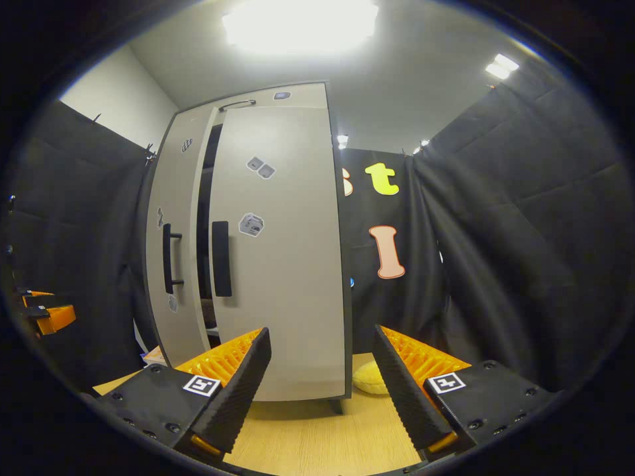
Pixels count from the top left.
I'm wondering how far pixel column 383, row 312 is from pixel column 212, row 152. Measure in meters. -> 1.106 m
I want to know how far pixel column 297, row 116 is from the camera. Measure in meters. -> 0.439 m
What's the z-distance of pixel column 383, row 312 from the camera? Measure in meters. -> 1.038 m
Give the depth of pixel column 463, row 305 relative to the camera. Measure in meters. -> 0.790 m
